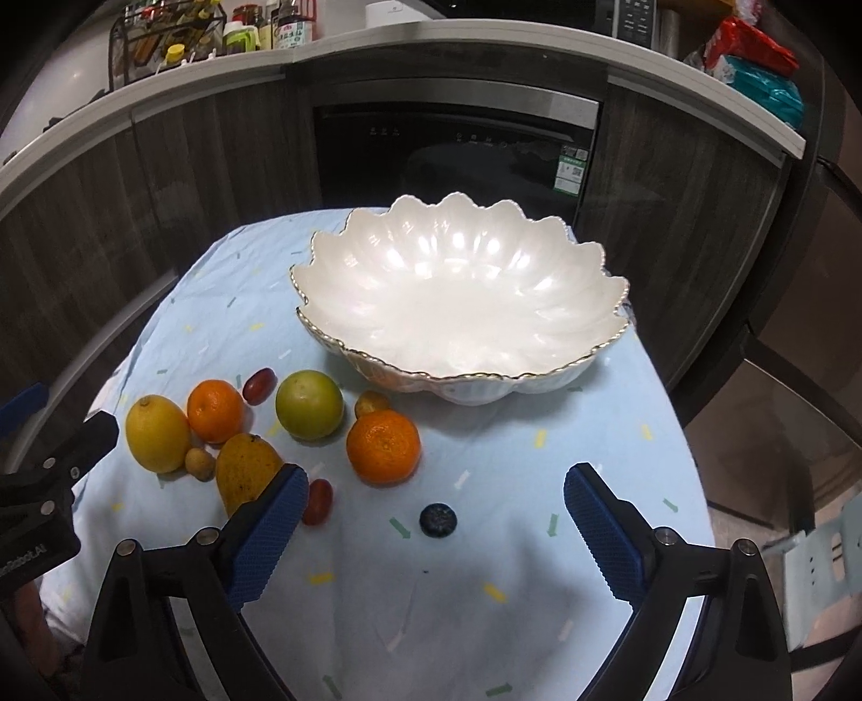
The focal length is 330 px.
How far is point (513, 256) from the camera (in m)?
0.34
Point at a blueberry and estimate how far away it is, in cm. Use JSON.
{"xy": [438, 520], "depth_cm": 17.5}
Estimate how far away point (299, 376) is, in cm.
20.3
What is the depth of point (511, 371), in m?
0.25
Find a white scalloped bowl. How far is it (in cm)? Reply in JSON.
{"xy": [458, 301], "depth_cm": 31.5}
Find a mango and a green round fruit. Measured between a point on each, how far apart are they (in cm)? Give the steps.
Mango: at (245, 472), depth: about 16.3 cm
Green round fruit: at (310, 403), depth: about 19.7 cm
Offset across the image: about 4.9 cm
Depth offset = 19.7 - 16.3 = 3.4 cm
Straight-line distance = sqrt(offset across the image^2 + depth offset^2) = sqrt(4.9^2 + 3.4^2) = 6.0 cm
